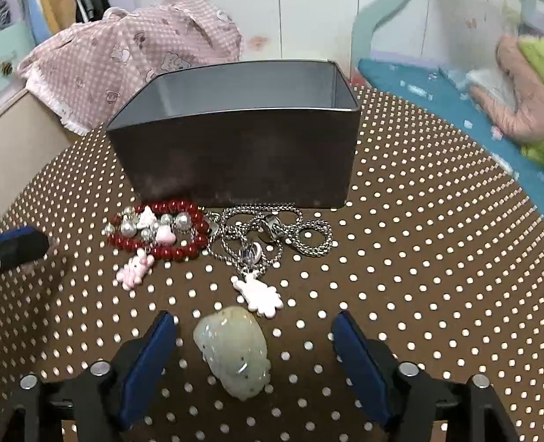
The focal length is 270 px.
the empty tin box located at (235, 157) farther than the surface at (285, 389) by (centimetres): 4.2
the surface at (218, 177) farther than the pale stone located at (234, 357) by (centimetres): 5.7
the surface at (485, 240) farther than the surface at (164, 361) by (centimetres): 5.9
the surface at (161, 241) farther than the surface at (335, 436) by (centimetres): 6.6
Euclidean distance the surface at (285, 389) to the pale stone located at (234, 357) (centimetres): 2.9
